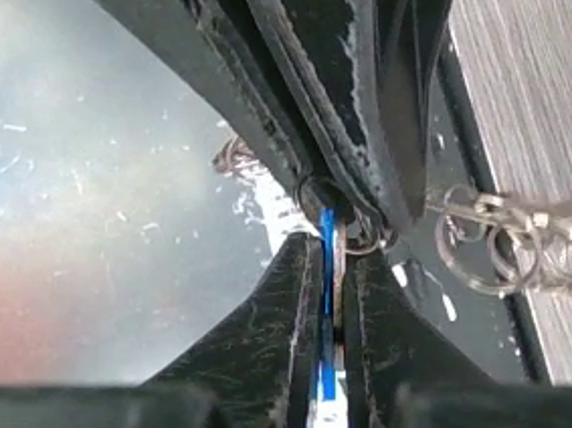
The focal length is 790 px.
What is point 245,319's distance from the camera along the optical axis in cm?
10.1

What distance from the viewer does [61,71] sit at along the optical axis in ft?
1.88

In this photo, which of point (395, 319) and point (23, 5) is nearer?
point (395, 319)

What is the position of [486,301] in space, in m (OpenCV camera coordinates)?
(0.107, 0.047, 0.418)

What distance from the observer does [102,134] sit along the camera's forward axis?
54.9 cm

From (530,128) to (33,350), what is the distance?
36.0 cm

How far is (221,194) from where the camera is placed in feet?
1.64

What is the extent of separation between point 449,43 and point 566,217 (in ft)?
0.39

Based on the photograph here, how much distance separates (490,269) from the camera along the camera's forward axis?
0.42 m

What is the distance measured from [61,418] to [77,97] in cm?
55.2

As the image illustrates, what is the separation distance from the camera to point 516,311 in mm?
413

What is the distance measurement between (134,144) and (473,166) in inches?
9.07

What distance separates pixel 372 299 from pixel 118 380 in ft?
1.44

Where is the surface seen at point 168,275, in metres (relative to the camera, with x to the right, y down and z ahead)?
(-0.073, 0.038, 0.511)

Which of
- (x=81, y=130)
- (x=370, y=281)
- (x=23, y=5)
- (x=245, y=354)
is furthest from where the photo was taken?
(x=23, y=5)

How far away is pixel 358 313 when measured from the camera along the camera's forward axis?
10.5 cm

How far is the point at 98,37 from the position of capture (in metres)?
0.56

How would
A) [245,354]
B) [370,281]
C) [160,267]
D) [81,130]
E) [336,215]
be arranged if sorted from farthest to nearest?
[81,130] → [160,267] → [336,215] → [370,281] → [245,354]

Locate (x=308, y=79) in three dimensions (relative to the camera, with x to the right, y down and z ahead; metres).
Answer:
(0.003, -0.020, 0.118)

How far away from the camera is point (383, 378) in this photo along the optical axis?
83 mm

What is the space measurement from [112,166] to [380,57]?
1.438 feet

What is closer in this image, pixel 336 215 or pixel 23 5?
pixel 336 215

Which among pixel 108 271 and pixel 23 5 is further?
pixel 23 5
